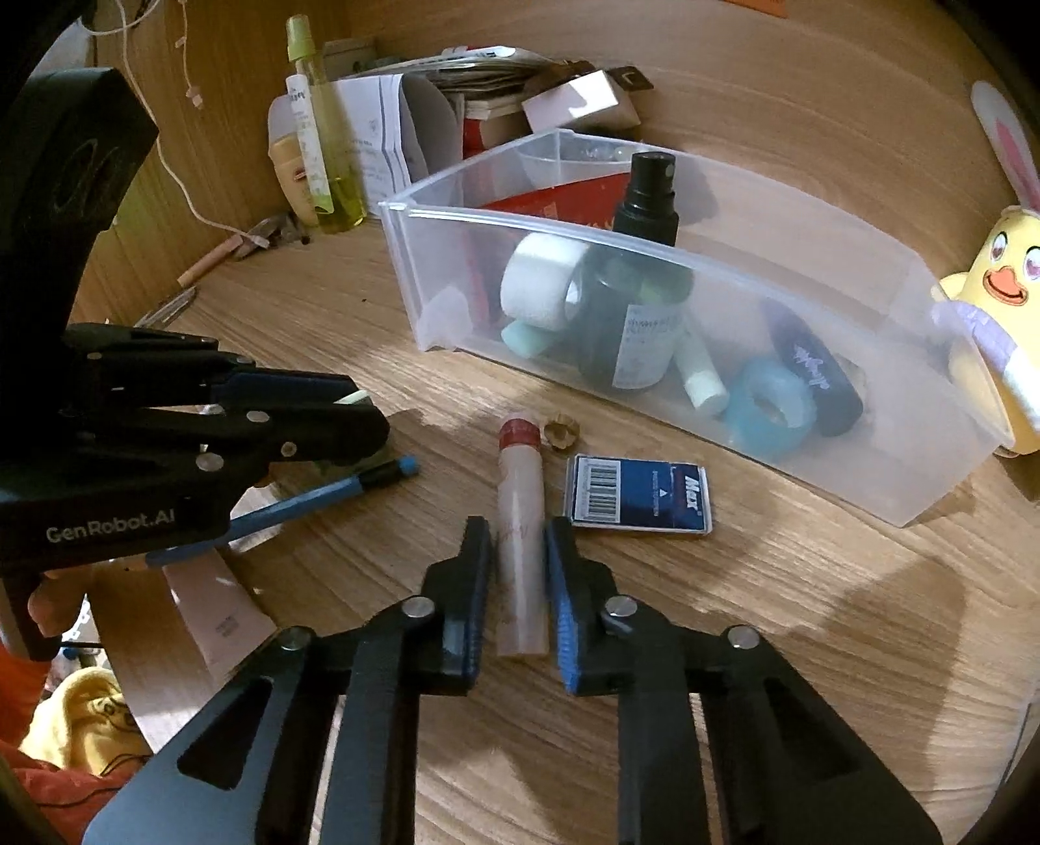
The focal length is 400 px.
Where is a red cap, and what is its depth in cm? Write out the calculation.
Position in the image: (520, 435)
Edges: (499, 431), (539, 430)
Size in pixels = √((539 - 499)² + (431 - 430)²) = 40 px
True size ≈ 1.4 cm
Distance from the camera = focal length · true size / size in pixels = 400 · 1.4 / 40 = 14.0 cm
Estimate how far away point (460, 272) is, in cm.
14.5
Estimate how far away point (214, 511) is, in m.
0.071
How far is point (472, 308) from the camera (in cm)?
16.0
